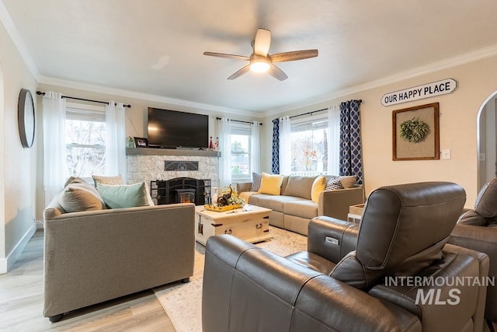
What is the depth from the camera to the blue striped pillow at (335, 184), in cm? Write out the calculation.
Edge pixels: (325, 188), (344, 188)
True size parallel to the image plane ≈ 28.7 cm
Apparent size = 344 − 325 = 19 px
Focal length ≈ 240 px
Depth = focal length × true size ÷ apparent size = 240 × 28.7 ÷ 19 = 362.5 cm
